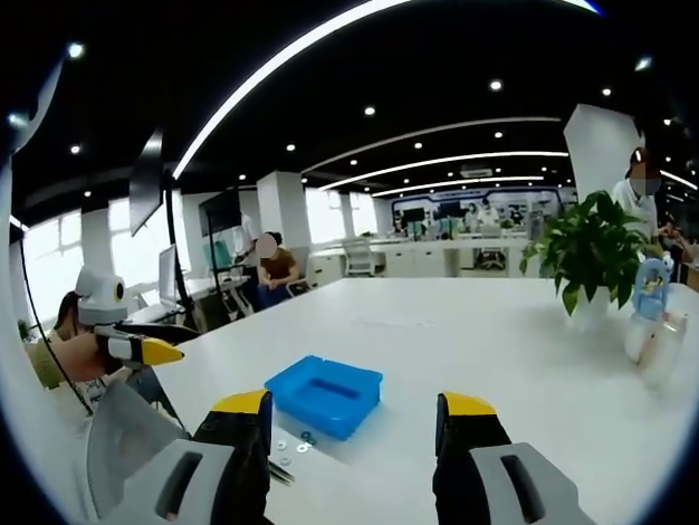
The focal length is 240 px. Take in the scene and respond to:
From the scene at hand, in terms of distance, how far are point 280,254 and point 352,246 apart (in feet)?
4.005

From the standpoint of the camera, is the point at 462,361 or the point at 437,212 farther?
the point at 437,212

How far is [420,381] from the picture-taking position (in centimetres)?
37.6

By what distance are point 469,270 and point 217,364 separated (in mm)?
4598

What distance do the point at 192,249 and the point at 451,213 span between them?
18.613 feet

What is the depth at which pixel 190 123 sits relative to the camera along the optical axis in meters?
2.052

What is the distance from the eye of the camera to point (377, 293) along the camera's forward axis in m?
1.013

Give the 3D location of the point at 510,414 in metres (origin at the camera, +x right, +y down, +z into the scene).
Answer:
(0.239, 0.219, 0.231)

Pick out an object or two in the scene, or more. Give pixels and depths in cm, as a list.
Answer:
- container (323, 394): 37.1 cm
- washers (302, 448): 24.9 cm

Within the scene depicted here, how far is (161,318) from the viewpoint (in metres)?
0.642

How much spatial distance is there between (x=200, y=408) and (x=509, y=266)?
2.803 metres

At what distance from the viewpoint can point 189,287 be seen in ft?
7.577

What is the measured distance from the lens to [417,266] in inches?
110.74

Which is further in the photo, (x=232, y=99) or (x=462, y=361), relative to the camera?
(x=232, y=99)

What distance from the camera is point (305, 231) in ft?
15.328

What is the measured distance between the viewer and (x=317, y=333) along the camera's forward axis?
0.667 metres

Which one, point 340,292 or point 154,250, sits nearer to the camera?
point 340,292

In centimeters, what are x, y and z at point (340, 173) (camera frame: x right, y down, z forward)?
(-22.3, -206.5, 520.8)
